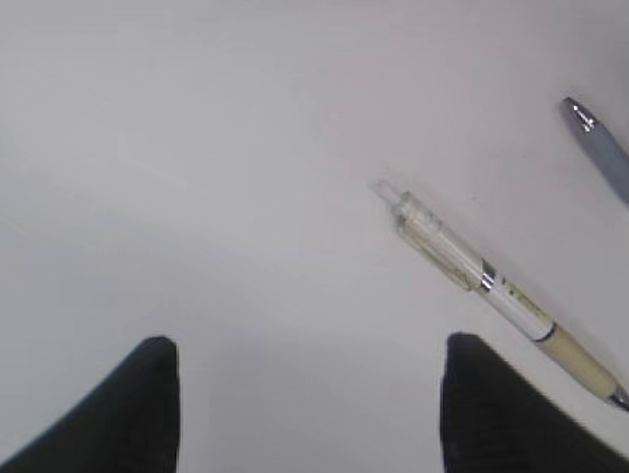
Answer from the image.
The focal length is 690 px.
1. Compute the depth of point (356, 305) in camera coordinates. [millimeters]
295 millimeters
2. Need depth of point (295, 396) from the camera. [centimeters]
29.0 centimeters
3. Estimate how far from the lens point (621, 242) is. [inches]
12.5 inches
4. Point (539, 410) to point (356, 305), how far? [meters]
0.202 meters
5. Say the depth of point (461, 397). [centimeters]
10.8 centimeters
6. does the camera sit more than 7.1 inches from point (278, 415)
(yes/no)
Yes
